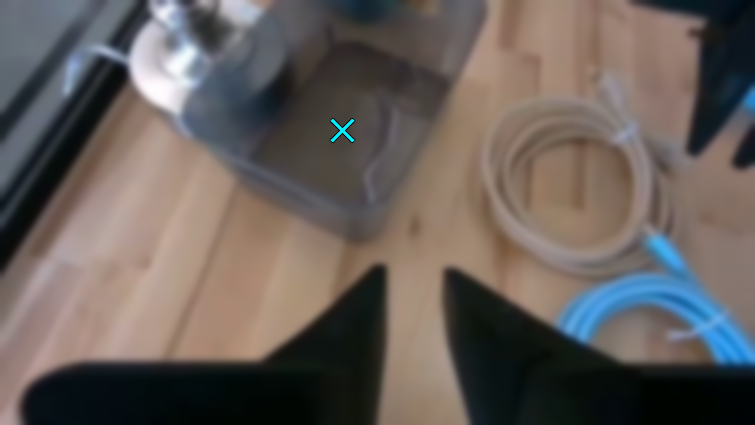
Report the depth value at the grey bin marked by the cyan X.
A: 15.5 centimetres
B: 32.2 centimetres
B

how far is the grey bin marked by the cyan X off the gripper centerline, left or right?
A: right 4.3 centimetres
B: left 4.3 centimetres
B

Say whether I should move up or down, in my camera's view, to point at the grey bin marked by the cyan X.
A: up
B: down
A

